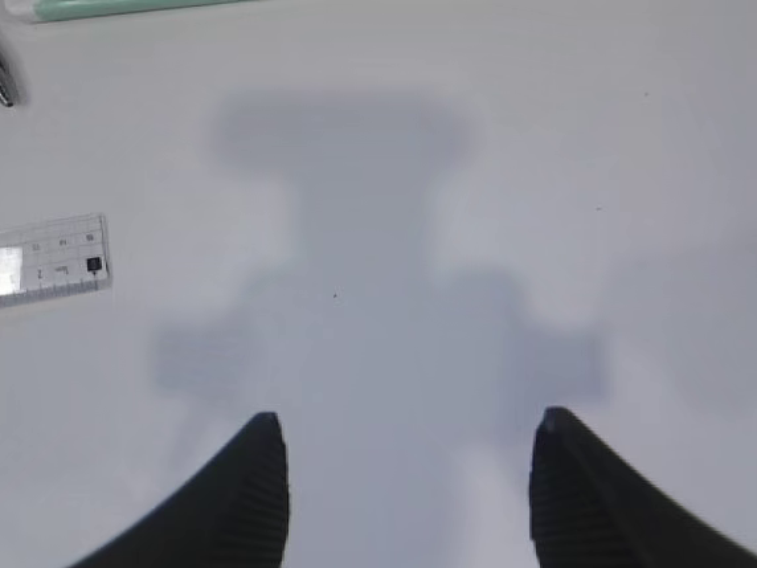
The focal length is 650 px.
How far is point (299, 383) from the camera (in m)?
0.237
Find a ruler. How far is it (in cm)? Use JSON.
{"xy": [44, 260], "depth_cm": 25.0}
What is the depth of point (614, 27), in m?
0.244
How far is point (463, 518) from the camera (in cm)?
22.6
